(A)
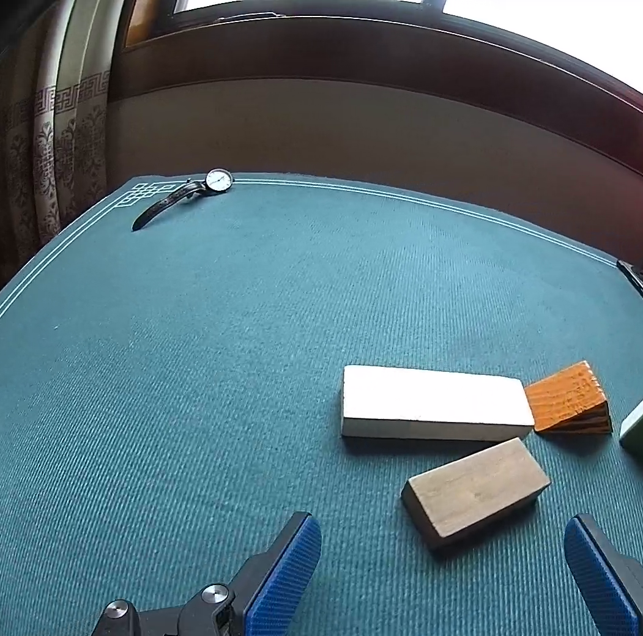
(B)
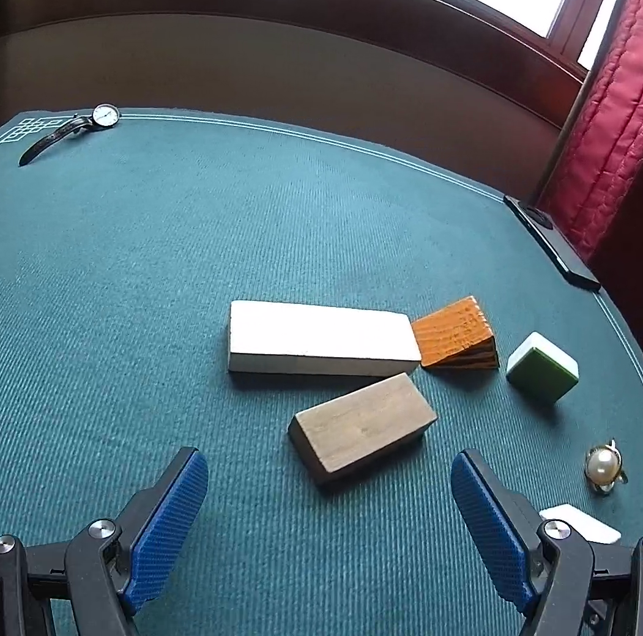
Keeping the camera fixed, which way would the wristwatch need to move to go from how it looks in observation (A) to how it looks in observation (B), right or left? left
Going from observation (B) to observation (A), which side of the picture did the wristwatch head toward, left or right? right
